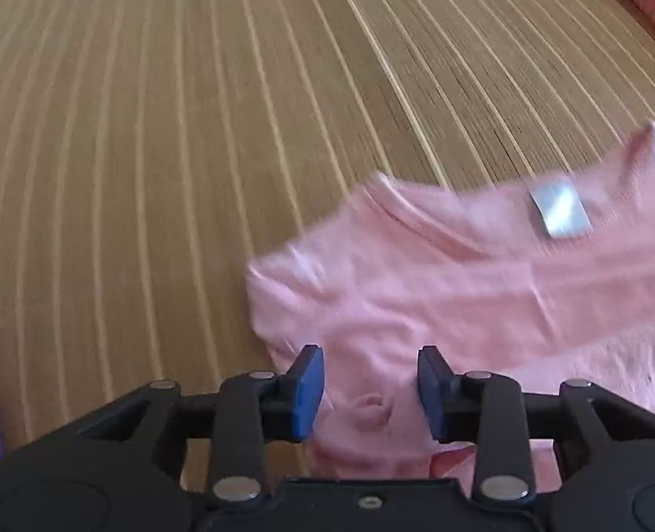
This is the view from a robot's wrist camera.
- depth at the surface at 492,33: 0.292 meters
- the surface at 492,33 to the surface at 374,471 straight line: 0.303 meters
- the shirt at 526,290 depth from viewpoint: 0.206 meters
